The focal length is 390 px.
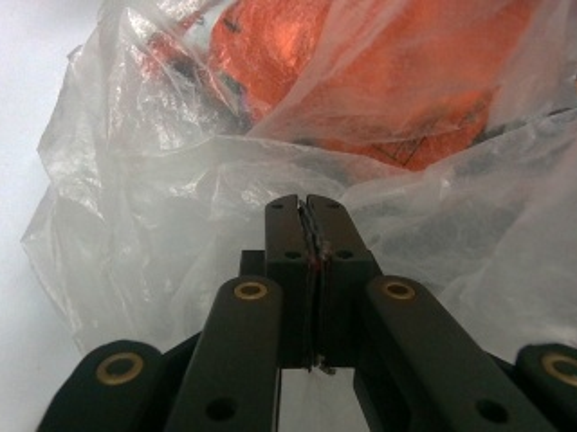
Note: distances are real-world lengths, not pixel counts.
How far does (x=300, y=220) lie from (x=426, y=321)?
46 mm

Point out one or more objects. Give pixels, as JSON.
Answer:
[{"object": "clear plastic bag", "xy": [181, 207]}]

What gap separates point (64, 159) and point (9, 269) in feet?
0.149

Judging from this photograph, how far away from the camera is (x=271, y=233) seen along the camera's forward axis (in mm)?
91

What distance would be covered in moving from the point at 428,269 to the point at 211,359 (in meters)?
0.100

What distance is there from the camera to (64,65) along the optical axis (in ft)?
0.550

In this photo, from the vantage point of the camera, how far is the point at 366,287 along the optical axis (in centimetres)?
7.5

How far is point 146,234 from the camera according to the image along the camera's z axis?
13.4 cm

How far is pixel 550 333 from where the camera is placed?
0.129m

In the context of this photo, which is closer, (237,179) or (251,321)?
(251,321)

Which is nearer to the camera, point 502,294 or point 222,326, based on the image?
point 222,326

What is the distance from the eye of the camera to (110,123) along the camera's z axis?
0.511ft

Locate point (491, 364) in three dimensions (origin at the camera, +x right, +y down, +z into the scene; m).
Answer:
(0.028, 0.021, 0.056)

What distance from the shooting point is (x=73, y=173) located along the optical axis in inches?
5.71

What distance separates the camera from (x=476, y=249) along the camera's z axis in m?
0.142

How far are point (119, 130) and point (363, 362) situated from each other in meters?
0.130

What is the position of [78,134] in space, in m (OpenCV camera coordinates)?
(-0.086, -0.034, 0.155)

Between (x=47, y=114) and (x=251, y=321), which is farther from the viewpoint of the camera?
(x=47, y=114)
